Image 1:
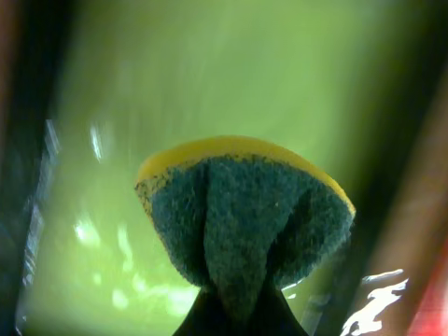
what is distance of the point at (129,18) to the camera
16.8cm

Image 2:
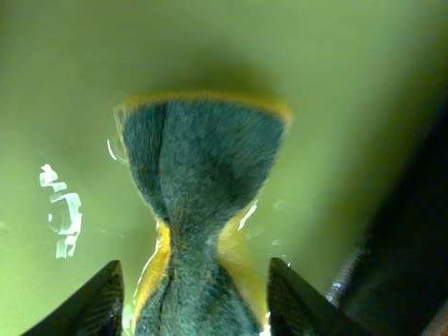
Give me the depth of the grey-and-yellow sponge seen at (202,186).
9.1cm

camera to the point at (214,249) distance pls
9.7cm

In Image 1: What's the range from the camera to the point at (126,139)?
17.9cm

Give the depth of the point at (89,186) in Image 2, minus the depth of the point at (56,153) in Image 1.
-6.1cm

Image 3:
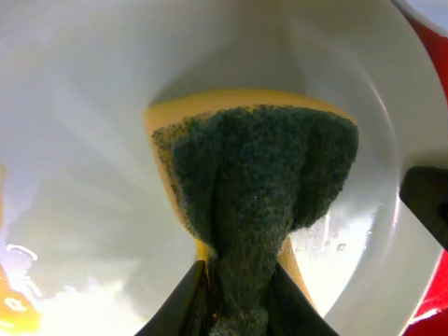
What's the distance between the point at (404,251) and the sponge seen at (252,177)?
10.2cm

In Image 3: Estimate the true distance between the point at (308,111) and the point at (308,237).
6.8cm

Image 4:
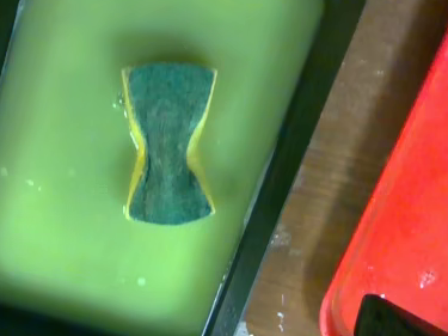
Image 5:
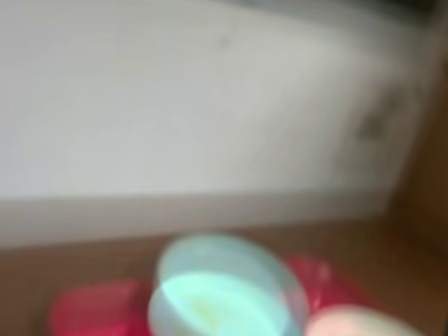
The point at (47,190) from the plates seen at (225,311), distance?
30.8cm

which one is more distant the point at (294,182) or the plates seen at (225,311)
the point at (294,182)

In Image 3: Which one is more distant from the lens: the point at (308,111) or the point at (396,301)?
the point at (396,301)

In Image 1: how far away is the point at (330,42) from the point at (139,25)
10.9cm

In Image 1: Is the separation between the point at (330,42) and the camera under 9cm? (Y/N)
N

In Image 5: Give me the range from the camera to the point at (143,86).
67.6cm

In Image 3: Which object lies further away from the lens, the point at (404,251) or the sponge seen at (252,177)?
the point at (404,251)

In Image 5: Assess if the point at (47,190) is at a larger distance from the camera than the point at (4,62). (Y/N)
Y

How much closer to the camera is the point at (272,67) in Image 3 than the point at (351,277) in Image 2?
3.0cm

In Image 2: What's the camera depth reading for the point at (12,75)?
10.4cm

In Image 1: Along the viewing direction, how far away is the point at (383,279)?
20.2cm

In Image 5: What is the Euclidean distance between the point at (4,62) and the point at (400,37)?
69.5cm

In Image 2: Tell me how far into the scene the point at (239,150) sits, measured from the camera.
9.1cm

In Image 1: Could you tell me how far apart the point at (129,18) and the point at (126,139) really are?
6.6cm

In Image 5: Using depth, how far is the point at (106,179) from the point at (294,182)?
38.6cm

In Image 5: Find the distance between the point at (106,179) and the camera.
71.5cm

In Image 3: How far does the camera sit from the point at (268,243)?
7.4cm

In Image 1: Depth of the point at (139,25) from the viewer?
16.9cm

